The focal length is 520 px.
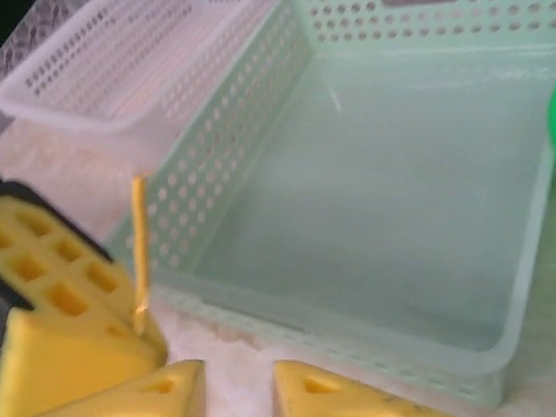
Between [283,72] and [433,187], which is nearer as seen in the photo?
[433,187]

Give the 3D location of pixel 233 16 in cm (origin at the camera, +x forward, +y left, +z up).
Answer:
(44.4, 3.9, 16.9)

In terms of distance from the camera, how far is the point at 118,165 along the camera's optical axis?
54.9 cm

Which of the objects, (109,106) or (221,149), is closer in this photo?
(221,149)

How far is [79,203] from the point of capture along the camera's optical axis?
0.530 meters

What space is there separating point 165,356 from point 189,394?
54 mm

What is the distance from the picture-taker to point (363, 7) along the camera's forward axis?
0.479 metres

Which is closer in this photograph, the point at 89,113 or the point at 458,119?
the point at 458,119

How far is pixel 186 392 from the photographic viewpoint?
77 millimetres

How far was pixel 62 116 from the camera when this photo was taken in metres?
0.436

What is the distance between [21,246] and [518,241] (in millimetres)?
303

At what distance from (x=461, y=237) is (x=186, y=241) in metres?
0.202

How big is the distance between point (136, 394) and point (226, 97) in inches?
14.73

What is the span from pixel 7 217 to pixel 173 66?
1.785 ft

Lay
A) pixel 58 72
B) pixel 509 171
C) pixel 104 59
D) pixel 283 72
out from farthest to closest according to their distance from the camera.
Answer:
pixel 104 59 → pixel 58 72 → pixel 283 72 → pixel 509 171

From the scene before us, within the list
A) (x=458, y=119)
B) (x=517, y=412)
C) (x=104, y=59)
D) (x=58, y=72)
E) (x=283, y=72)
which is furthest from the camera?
(x=104, y=59)

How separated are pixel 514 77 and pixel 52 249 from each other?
1.325ft

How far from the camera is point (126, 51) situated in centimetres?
63.7

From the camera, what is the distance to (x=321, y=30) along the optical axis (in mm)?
516

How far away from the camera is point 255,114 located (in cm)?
46.7

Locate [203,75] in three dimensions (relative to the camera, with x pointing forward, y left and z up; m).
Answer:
(0.435, 0.064, 0.115)

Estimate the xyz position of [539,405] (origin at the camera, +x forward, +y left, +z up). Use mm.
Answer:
(277, -134, -101)

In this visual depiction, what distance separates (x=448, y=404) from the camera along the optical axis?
0.291m
